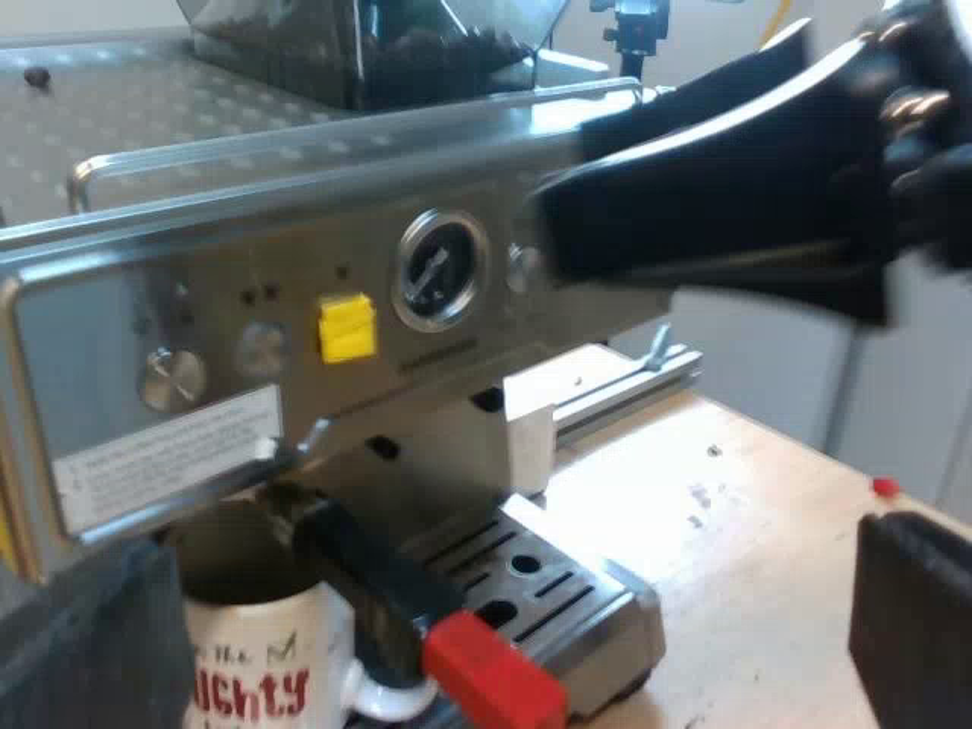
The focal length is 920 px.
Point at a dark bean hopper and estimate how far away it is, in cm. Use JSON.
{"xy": [365, 46], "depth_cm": 34.0}
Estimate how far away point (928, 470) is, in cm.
171.7
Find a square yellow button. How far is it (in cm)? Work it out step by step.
Position in the image: (347, 327)
Edge pixels: (345, 295), (348, 361)
Size in the image = √((348 - 345)² + (361 - 295)²) = 66 px
Real size ≈ 2.2 cm
Depth = focal length · real size / size in the image = 920 · 2.2 / 66 = 30.7 cm
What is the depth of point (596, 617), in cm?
49.9
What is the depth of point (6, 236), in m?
0.222
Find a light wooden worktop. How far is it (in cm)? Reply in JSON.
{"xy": [760, 517], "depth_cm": 69.1}
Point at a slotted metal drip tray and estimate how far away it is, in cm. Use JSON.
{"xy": [547, 585], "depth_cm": 52.0}
